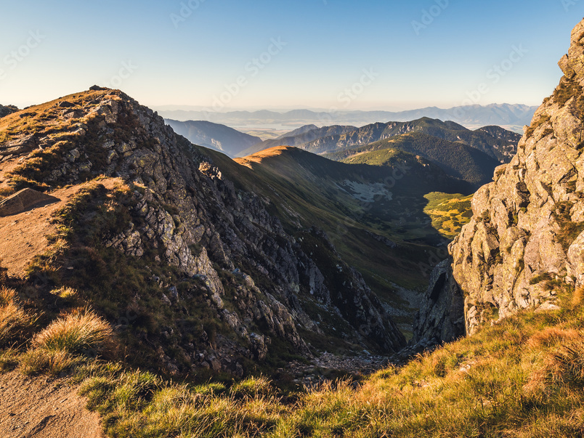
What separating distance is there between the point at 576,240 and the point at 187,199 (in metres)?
39.6

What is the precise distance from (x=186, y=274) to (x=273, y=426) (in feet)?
58.7

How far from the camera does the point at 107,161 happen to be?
1223 inches

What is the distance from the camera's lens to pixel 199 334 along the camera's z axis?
18007 millimetres

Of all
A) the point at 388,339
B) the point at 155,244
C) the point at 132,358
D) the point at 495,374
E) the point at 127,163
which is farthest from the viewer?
the point at 388,339

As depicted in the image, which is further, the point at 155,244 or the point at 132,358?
the point at 155,244

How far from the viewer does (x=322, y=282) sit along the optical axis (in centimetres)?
5742

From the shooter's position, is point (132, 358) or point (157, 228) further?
point (157, 228)

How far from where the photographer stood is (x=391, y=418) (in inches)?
295

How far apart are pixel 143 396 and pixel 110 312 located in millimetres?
7529

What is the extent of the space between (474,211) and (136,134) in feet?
165

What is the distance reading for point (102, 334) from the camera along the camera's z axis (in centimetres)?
1021

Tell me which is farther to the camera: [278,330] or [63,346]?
[278,330]

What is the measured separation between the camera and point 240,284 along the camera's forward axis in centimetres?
2993

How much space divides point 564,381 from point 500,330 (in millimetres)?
8051

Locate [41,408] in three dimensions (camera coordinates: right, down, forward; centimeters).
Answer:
(-738, 556, 751)

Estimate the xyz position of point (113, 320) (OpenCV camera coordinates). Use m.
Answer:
(-9.67, 5.50, 13.96)

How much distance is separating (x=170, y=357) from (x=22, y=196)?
19.0 metres

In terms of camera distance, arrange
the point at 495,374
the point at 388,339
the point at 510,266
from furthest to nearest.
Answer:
the point at 388,339
the point at 510,266
the point at 495,374

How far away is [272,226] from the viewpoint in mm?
70563

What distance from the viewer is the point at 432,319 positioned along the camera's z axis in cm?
4111

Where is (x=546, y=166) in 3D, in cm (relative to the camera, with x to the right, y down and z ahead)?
(2620, -540, 2786)

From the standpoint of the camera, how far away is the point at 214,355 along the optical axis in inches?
704
